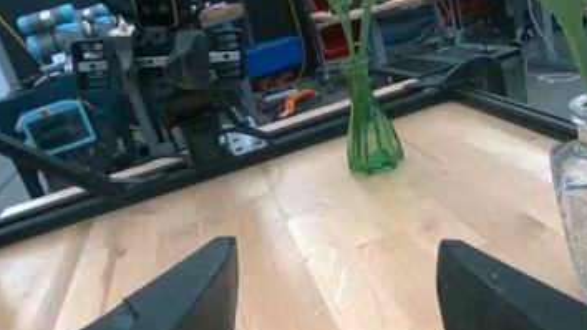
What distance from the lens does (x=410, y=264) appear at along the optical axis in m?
0.430

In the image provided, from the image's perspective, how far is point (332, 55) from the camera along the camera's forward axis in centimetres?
477.0

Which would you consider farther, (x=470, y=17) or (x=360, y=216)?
(x=470, y=17)

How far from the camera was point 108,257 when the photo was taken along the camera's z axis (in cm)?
60.1

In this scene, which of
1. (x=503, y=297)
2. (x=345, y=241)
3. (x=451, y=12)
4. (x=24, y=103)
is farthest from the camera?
(x=451, y=12)

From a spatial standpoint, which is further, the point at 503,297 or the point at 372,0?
the point at 372,0

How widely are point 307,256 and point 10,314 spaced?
1.014 ft

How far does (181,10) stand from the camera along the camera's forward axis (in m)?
0.580

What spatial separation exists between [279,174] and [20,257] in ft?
1.130

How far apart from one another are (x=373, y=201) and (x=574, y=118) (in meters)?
0.268

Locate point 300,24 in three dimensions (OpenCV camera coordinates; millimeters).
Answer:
(68, -1288, 4904)

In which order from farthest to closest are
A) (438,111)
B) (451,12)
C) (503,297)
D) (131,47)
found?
(451,12) → (438,111) → (131,47) → (503,297)

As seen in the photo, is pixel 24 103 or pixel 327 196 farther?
pixel 24 103

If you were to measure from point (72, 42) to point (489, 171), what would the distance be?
452 millimetres

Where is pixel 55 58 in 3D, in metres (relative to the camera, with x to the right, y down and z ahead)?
(-1.197, -0.534, 2.683)

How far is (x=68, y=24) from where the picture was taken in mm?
2704

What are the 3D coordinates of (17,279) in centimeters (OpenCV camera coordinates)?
(-31.9, 13.2, 61.5)

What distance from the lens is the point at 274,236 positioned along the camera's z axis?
543 mm

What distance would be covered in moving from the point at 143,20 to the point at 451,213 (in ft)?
1.237

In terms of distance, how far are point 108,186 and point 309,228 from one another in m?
0.337

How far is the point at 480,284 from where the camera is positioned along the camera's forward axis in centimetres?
8.6

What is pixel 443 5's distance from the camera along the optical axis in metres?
4.453

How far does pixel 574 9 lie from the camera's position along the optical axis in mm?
249
